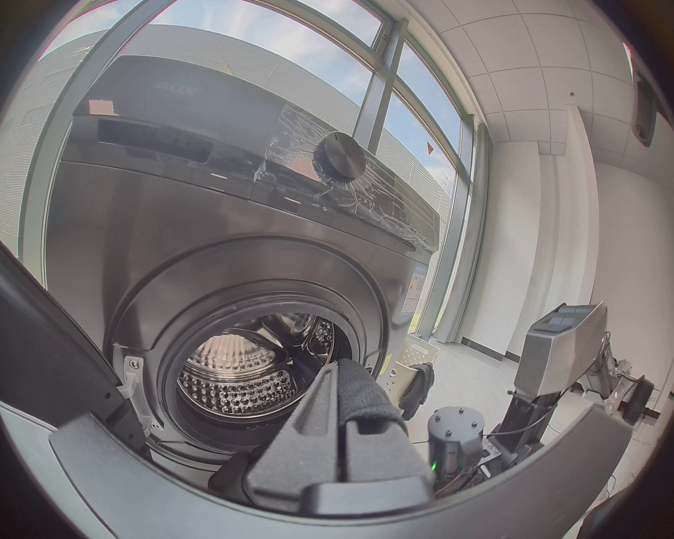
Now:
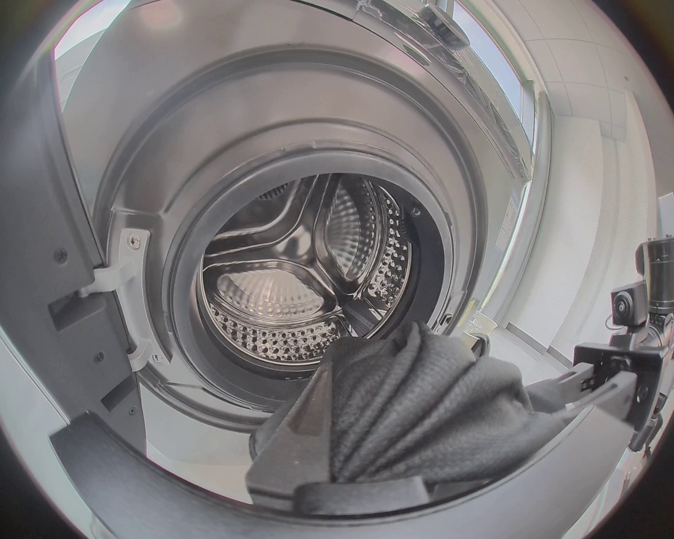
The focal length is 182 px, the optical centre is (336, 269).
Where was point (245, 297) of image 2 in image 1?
[205, 359]
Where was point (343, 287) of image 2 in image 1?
[290, 341]
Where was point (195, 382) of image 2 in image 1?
[181, 439]
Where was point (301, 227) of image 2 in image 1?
hidden
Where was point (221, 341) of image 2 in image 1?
[195, 408]
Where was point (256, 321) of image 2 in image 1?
[218, 377]
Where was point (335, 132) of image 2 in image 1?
[249, 291]
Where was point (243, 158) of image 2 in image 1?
[194, 318]
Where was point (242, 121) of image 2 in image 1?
[188, 296]
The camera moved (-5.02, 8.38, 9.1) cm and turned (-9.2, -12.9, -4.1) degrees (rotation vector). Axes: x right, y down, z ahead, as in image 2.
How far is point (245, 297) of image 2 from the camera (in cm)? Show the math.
Same point in image 1: (205, 359)
Lens distortion: too large to triangulate
Estimated depth ≈ 43.6 cm
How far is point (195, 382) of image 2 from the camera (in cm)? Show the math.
Same point in image 1: (181, 439)
Lens distortion: too large to triangulate
Estimated depth ≈ 14.6 cm
